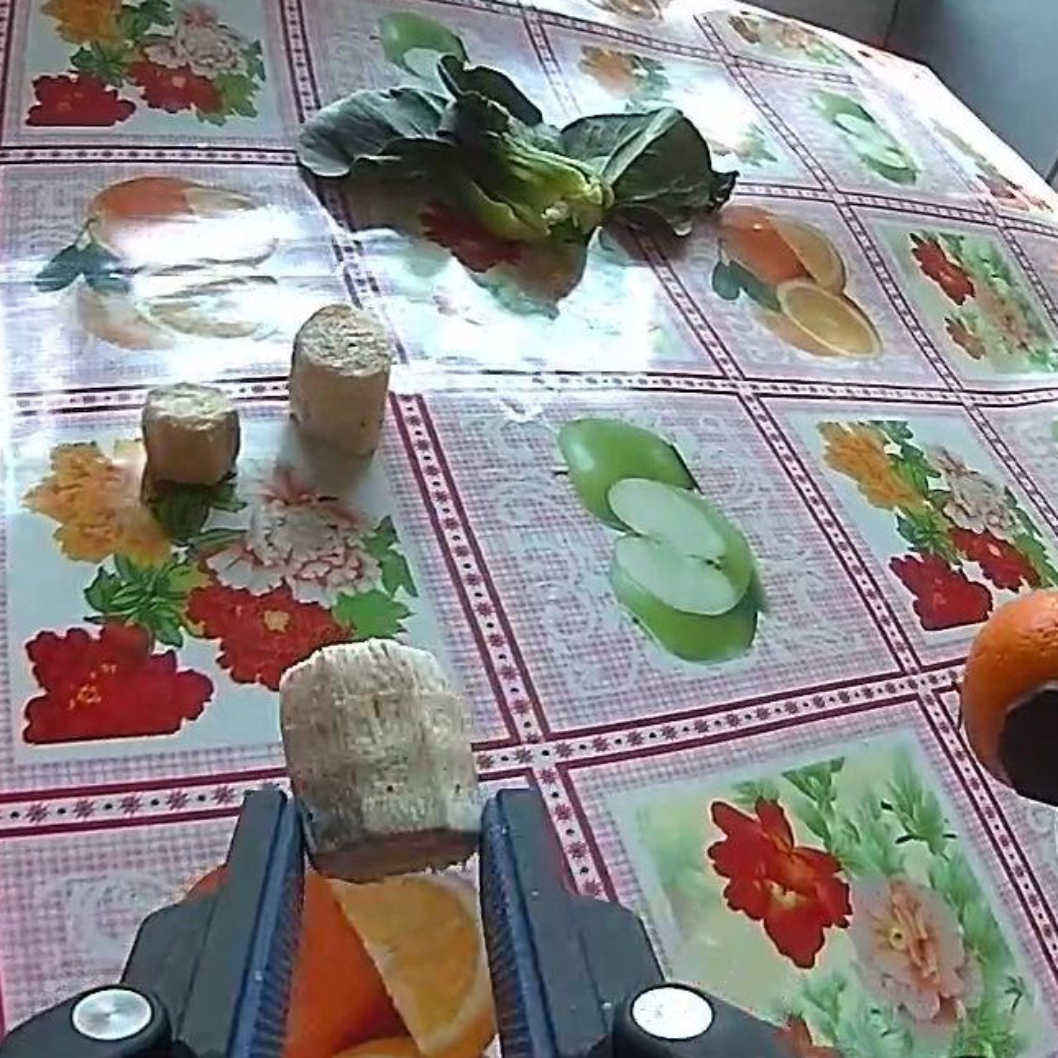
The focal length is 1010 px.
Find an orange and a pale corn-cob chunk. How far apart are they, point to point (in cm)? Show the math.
Orange: at (1044, 634), depth ≈ 14.0 cm
Pale corn-cob chunk: at (377, 746), depth ≈ 12.2 cm
Difference in the image plane ≈ 10.9 cm
Depth difference = 14.0 - 12.2 = 1.8 cm
Straight-line distance = √(difference in the image plane² + depth difference²) = √(10.9² + 1.8²) = 11.0 cm
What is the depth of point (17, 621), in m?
0.217
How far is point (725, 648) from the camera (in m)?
0.252
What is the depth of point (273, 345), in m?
0.294
